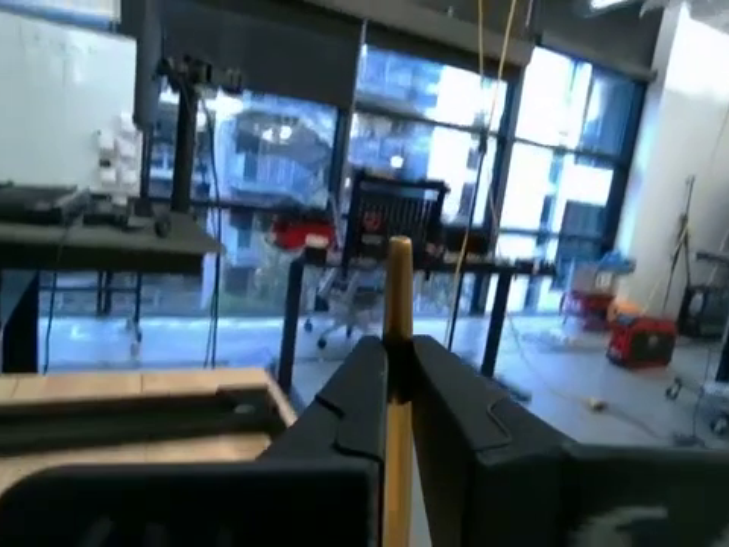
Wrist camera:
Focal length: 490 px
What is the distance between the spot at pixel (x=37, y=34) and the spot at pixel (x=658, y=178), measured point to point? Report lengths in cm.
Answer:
About 486 cm
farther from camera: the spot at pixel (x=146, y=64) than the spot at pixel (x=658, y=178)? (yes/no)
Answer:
No
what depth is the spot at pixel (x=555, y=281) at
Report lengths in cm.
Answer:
About 459 cm
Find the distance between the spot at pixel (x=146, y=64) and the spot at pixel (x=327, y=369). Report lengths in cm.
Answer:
About 201 cm
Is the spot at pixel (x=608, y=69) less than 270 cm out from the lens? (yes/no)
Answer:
No
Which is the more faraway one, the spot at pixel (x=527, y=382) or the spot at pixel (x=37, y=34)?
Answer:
The spot at pixel (x=527, y=382)
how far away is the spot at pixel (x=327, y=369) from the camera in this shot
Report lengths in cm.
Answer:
About 297 cm
